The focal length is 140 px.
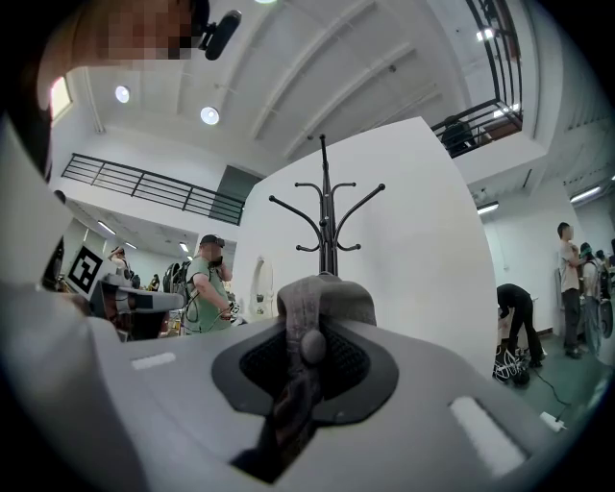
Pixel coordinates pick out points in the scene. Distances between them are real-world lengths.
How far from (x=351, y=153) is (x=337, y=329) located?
42.63 inches

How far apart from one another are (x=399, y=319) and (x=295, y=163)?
1.81 metres

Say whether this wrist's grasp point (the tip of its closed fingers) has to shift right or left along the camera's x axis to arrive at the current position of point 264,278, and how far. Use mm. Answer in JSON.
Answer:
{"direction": "left", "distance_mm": 474}

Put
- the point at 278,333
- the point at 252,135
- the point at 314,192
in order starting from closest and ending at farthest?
the point at 278,333 → the point at 314,192 → the point at 252,135

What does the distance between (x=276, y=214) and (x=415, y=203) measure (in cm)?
143.8

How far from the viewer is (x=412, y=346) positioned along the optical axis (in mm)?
56

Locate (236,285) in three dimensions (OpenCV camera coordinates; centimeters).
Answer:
(-130.4, 74.9, 240.8)

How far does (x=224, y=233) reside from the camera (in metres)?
3.61

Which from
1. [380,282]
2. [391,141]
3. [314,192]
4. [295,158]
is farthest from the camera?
[295,158]

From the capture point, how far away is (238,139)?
4.47m

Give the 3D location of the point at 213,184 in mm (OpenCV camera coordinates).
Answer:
(-2943, -1863, 3825)

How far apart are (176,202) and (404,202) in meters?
4.77

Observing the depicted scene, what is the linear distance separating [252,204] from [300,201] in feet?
6.96

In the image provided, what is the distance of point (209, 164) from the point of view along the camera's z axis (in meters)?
3.86

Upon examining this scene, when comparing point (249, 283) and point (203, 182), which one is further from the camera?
point (203, 182)

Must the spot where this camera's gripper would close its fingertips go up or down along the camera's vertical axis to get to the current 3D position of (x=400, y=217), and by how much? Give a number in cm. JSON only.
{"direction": "up", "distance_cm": 16.4}

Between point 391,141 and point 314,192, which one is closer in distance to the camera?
point 391,141

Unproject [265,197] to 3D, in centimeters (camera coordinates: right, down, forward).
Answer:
(-71.4, -76.9, 226.5)

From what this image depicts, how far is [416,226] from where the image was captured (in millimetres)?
481

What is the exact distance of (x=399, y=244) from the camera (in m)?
0.52

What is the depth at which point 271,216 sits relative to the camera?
178.4cm

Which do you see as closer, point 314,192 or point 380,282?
point 380,282

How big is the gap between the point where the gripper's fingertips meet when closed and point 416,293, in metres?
0.51

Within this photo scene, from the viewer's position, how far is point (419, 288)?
1.382 feet

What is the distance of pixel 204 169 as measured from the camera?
3706 millimetres

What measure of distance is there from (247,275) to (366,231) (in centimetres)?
187.1

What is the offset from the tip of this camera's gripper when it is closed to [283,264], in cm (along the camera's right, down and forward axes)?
(-21.2, 12.3, 112.9)
